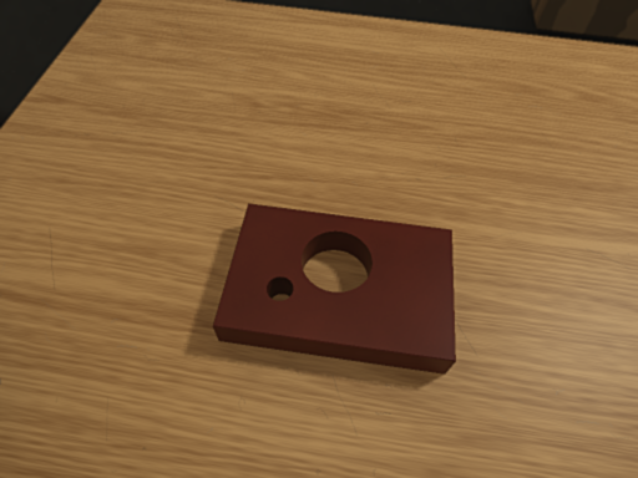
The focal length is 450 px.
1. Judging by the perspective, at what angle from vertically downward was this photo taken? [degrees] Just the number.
34
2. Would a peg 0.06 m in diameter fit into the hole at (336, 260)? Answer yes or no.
No.
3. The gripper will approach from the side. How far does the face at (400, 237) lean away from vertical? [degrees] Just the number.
90
